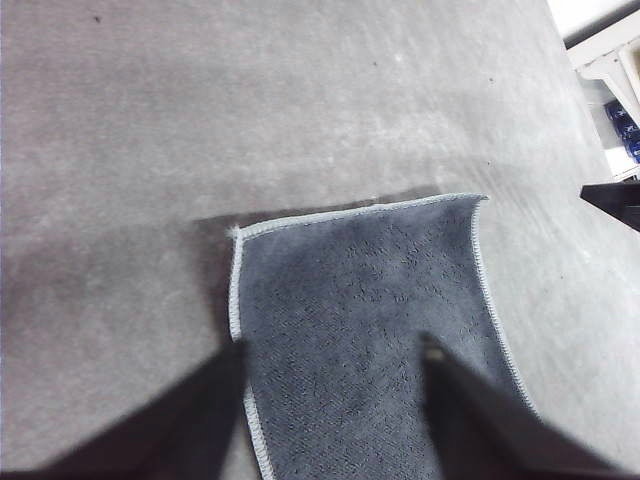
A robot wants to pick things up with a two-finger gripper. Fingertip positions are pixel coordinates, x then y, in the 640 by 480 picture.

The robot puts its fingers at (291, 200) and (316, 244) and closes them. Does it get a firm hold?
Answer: Yes

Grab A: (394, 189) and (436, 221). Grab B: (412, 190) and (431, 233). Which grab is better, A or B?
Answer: B

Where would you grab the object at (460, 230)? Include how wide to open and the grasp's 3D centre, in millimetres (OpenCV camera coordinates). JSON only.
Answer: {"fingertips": [[421, 186], [425, 229]], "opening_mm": 38, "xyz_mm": [73, -26, 368]}

